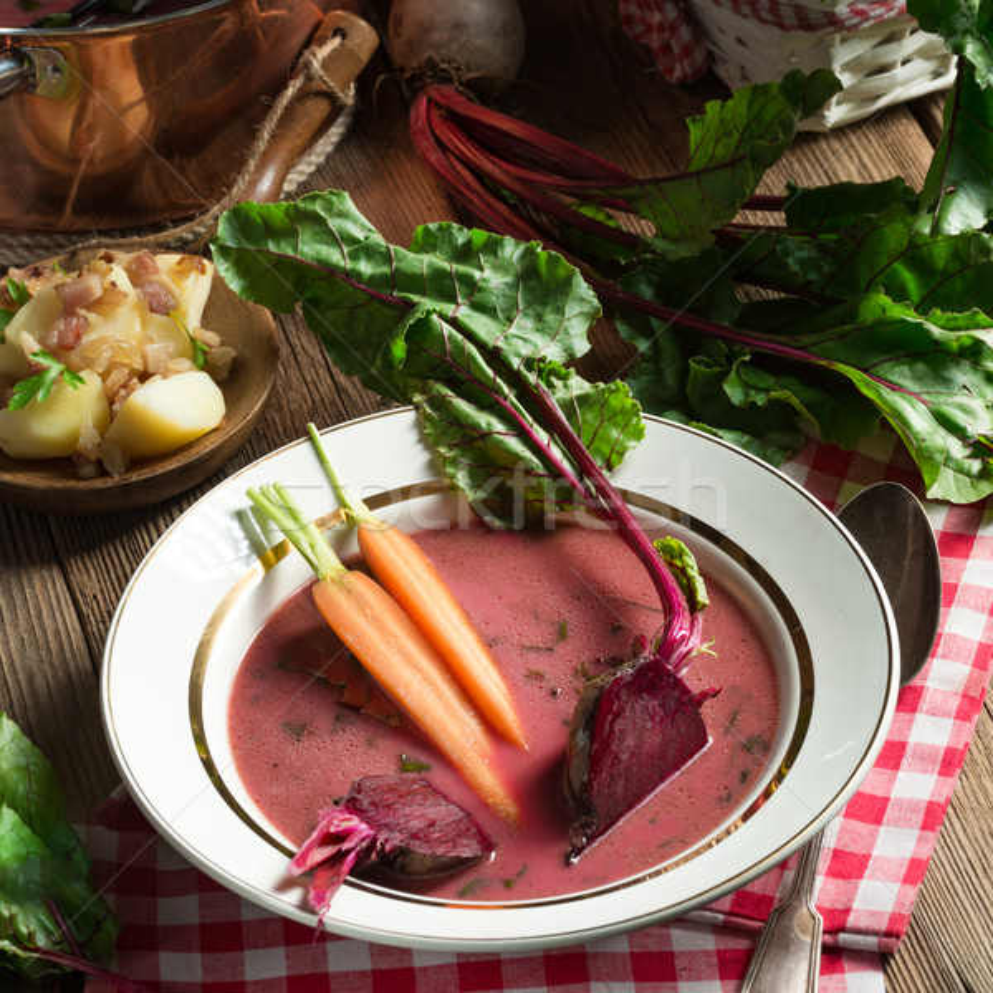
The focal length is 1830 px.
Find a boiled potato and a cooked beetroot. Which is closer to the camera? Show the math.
Boiled potato: pixel (166, 414), depth ≈ 56.5 cm
Cooked beetroot: pixel (388, 834), depth ≈ 46.4 cm
Depths: 46.4 < 56.5
Closer to the camera: cooked beetroot
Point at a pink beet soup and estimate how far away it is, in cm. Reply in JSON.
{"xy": [546, 676], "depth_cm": 51.5}
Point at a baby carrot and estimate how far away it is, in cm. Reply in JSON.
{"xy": [391, 649], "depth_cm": 52.0}
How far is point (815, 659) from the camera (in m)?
0.501
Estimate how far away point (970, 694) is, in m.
0.537
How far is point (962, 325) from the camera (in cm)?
55.0
